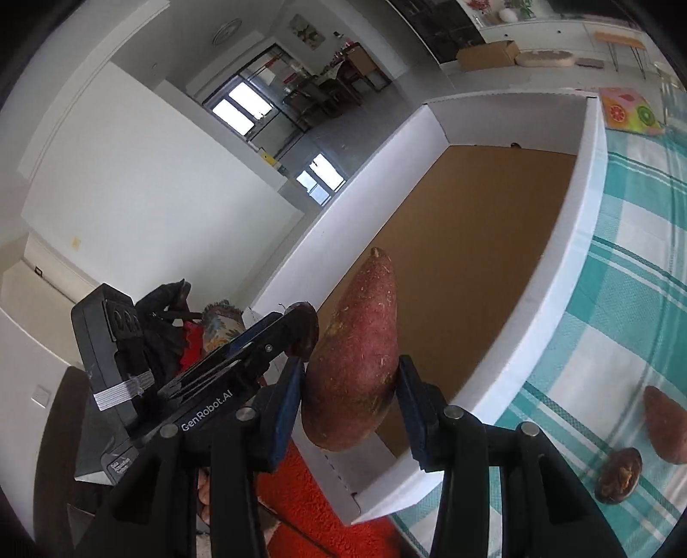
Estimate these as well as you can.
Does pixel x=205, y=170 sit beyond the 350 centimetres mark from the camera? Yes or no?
no
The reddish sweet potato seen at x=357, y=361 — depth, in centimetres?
9.3 centimetres
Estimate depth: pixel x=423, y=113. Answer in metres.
0.339 metres
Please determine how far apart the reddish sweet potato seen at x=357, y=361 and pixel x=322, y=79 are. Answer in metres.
4.350 metres
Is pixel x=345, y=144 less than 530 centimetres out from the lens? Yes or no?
yes
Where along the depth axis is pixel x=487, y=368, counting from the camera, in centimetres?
11.9 centimetres
